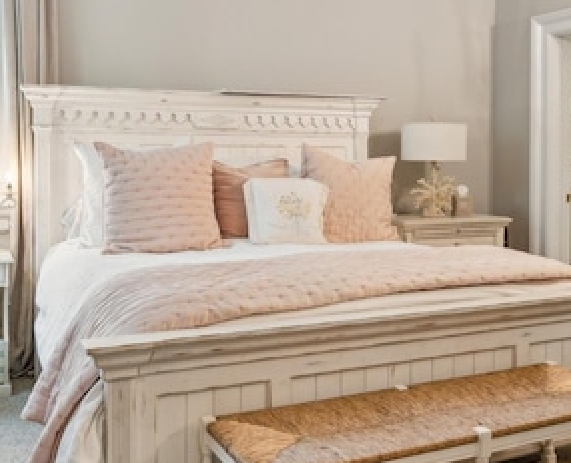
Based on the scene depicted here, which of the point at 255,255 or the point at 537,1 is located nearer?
the point at 255,255

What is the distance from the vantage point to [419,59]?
4727mm

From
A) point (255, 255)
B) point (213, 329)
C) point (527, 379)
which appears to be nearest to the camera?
point (213, 329)

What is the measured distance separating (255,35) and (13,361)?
2431 mm

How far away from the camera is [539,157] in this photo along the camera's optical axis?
4.73m

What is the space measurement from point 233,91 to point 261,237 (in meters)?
1.09

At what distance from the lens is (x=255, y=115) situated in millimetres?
3858

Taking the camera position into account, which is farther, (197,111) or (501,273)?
(197,111)

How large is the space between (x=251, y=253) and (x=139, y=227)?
0.51 meters

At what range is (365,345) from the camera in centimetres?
216

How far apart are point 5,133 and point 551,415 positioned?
2823 millimetres

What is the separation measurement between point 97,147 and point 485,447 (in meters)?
2.09

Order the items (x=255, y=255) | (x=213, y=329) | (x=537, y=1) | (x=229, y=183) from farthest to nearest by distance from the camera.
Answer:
(x=537, y=1), (x=229, y=183), (x=255, y=255), (x=213, y=329)

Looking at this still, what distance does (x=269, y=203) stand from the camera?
3.21 m

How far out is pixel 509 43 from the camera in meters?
4.86

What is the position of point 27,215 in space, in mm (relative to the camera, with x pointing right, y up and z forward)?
(-1390, 84, 3325)

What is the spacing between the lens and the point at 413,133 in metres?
4.32

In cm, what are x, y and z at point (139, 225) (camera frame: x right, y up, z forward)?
(-66, 3, 287)

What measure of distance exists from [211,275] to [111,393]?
2.06 ft

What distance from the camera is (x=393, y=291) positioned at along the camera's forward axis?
234cm

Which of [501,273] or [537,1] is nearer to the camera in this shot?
[501,273]

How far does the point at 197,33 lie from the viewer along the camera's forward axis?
3887 millimetres

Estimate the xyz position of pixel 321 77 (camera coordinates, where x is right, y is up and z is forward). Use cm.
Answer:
(22, 103, 435)
